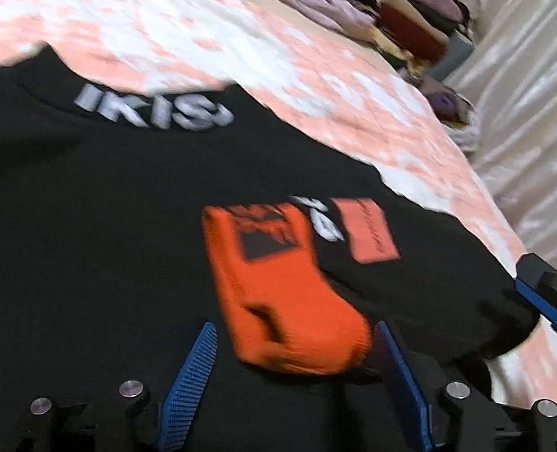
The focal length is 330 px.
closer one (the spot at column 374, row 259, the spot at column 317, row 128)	spot at column 374, row 259
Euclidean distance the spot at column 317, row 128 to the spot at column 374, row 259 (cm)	14.1
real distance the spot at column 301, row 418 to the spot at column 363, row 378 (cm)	4.0
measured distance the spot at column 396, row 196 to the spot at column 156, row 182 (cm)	18.7
